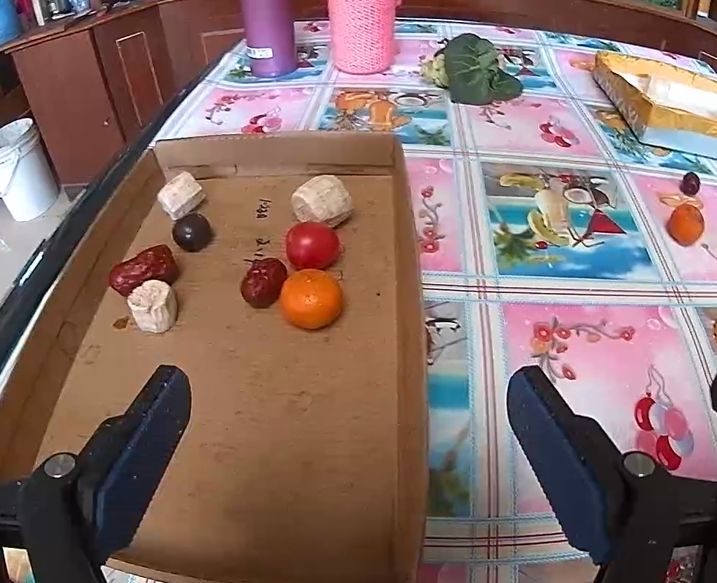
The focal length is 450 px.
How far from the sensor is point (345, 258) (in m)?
0.284

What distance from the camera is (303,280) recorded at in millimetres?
237

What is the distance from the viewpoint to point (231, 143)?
33.1cm

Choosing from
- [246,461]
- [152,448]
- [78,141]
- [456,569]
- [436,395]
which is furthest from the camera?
[78,141]

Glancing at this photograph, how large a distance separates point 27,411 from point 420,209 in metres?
0.290

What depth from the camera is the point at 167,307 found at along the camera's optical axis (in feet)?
0.789

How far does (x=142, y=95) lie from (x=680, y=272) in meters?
1.609

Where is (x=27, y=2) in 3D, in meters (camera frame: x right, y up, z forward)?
(-1.300, 1.082, 1.115)

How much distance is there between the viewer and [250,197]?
331 millimetres

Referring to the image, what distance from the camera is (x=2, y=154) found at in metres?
1.313

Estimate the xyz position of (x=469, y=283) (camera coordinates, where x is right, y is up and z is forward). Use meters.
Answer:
(0.068, 0.004, 0.272)

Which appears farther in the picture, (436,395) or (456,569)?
(436,395)

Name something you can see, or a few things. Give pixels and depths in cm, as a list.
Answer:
- pink-sleeved flask [361,1]: 41.8 cm
- red tomato [313,244]: 26.1 cm
- brown cardboard tray [271,433]: 20.8 cm

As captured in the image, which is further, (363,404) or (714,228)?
(714,228)

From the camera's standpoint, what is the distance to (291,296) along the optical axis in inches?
9.23

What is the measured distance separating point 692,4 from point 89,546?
1774mm

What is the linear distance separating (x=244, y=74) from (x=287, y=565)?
537mm

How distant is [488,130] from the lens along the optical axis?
39.6cm
